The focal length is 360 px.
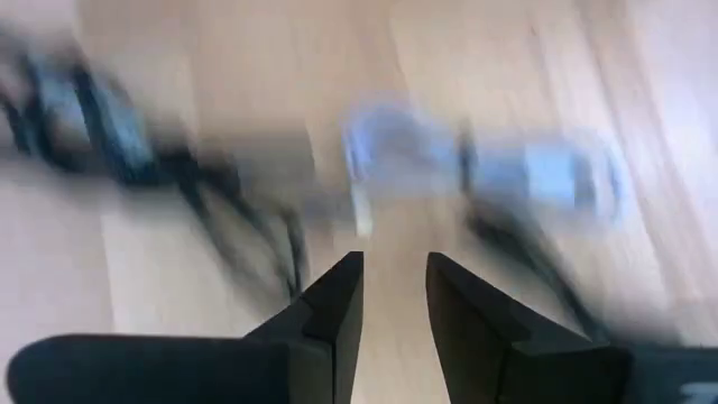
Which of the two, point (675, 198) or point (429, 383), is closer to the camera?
point (429, 383)

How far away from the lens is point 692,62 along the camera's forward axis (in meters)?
0.189

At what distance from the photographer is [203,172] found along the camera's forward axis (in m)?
0.164

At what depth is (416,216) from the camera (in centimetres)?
16.7

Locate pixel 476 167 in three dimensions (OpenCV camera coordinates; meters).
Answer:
(0.054, -0.018, 0.173)

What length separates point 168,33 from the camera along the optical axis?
0.574 feet

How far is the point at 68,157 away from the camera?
0.531 ft

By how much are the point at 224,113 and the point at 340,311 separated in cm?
13.4

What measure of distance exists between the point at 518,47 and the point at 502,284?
0.119 meters

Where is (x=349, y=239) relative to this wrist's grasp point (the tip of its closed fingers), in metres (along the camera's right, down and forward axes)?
(-0.016, -0.004, 0.054)

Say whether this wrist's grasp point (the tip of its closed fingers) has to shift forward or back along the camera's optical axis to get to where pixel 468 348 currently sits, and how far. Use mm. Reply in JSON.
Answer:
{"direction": "back", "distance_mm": 37}

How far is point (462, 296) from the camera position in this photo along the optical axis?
0.245 feet

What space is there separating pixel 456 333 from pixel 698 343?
0.163m

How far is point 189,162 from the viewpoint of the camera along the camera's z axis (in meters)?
0.165

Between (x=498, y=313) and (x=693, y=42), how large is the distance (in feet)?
0.727

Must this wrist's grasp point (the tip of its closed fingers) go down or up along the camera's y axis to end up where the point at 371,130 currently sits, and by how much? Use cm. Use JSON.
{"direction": "up", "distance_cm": 5.4}

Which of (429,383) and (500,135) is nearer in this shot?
(429,383)

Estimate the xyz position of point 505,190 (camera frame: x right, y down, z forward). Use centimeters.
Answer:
(6.8, -0.7, 17.2)

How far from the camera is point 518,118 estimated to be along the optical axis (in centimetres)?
17.8

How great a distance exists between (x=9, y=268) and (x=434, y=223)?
0.185 meters

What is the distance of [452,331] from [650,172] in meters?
0.162

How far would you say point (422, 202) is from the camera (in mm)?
169

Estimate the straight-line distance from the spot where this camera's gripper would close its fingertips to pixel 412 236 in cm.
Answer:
5.8

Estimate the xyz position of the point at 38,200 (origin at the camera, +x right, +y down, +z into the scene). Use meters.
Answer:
(-0.143, -0.002, 0.159)
